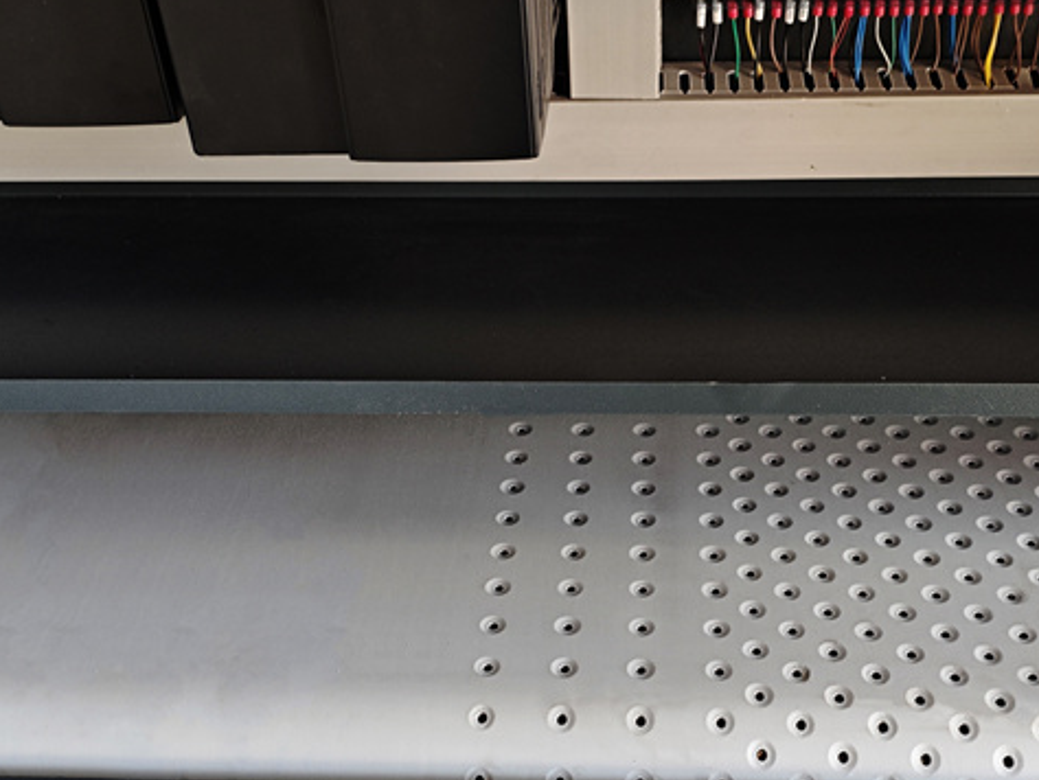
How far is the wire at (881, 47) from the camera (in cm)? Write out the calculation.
Endpoints: (878, 5), (888, 77)
Real span ≈ 3.6 cm
Span in pixels = sqrt((888 - 878)^2 + (77 - 5)^2) = 73 px
Focal length ≈ 1220 px
Distance = focal length * real span / span in pixels = 1220 * 3.6 / 73 = 60.2 cm
